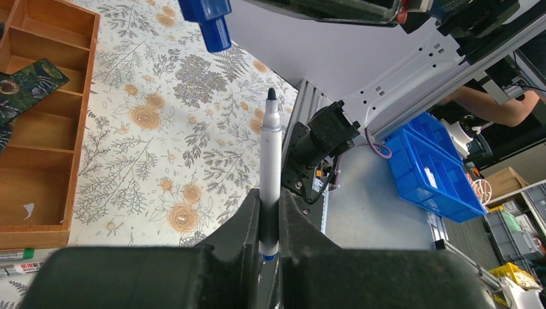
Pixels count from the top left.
Please give distance of the point at (519, 230) from the point at (143, 116). Give it in inches. A rough figure will do. Answer in a sentence.
=> Taking depth into account, the point at (519, 230) and the point at (143, 116) are 160 inches apart.
What's the length of the vector from the point at (72, 161) to the point at (397, 112) in inches? A rough figure will do. Answer in a sentence.
=> The real-world distance between the point at (72, 161) and the point at (397, 112) is approximately 31 inches.
please estimate depth for the point at (72, 161)
Give it in inches. A rough figure will do. Tell me briefly.
=> The point at (72, 161) is at a depth of 12 inches.
Which object lies further away from the lens, the point at (519, 230) or the point at (143, 116)? Answer in a sentence.
=> Of the point at (519, 230) and the point at (143, 116), the more remote from the camera is the point at (519, 230).
Estimate how far from the lens the point at (148, 143) is. Give it in inches. A rough figure will do. Answer in a sentence.
=> The estimated depth of the point at (148, 143) from the camera is 16 inches.
The point at (413, 232) is how far from the point at (148, 143) in inches? A rough figure will do. Answer in a sentence.
=> From the point at (148, 143) to the point at (413, 232) it is 26 inches.
the point at (397, 112) vs the point at (508, 247), which is further away
Answer in a sentence.
=> Of the point at (397, 112) and the point at (508, 247), the camera is farther from the point at (508, 247).
